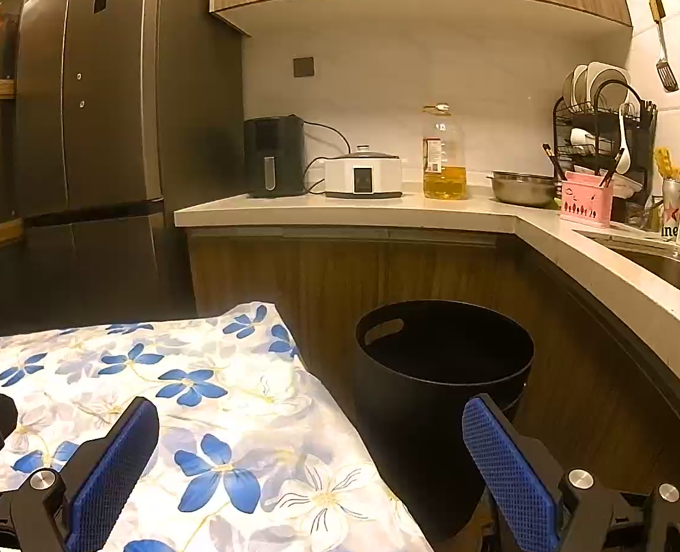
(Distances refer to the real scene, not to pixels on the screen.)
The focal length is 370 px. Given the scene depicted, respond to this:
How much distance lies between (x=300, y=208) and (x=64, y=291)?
0.929m

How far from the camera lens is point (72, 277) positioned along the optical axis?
105.9 cm

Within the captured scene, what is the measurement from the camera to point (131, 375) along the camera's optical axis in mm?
444

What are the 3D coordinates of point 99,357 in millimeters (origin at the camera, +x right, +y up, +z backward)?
(-372, -123, -480)

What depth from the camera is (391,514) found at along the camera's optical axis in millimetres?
264

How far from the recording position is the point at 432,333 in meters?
0.542

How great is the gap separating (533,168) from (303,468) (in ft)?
4.820

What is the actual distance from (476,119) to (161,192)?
118.9 cm

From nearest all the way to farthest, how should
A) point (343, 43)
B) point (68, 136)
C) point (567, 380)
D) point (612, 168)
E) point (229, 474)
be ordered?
1. point (229, 474)
2. point (567, 380)
3. point (612, 168)
4. point (68, 136)
5. point (343, 43)

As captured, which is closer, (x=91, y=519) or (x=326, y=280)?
(x=91, y=519)

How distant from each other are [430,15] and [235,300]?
1.288m

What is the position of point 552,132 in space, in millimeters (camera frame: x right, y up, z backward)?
(891, 605, -1285)

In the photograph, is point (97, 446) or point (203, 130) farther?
point (203, 130)

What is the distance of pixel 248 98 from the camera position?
1459 mm

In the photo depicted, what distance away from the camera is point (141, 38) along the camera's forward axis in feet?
2.554

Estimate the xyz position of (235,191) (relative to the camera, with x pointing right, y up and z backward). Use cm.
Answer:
(-41.6, 34.5, -144.1)

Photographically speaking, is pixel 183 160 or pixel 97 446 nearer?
pixel 97 446

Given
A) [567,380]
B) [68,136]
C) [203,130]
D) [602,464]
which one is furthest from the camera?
[203,130]

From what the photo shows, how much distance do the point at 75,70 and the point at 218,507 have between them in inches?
49.90

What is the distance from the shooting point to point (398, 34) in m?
1.283

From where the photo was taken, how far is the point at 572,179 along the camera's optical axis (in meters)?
0.873

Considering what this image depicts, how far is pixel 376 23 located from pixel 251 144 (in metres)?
0.741

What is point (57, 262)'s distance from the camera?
1.057m
